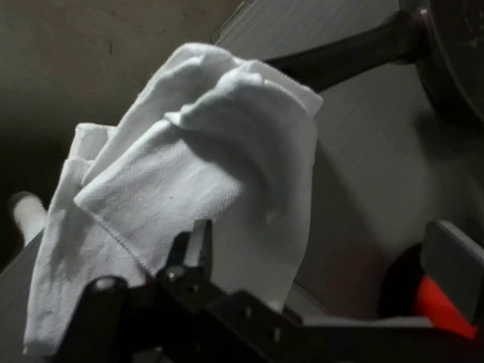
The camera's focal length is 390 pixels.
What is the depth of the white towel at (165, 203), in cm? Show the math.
Actual size ≈ 15.0 cm
Endpoints: (55, 192), (308, 219)
Size in pixels = √((308 - 55)² + (219 - 192)²) = 254 px
Depth = focal length × actual size / size in pixels = 390 × 15.0 / 254 = 23.0 cm
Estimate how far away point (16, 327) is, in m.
0.23
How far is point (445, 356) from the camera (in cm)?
8.7
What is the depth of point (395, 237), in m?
0.36
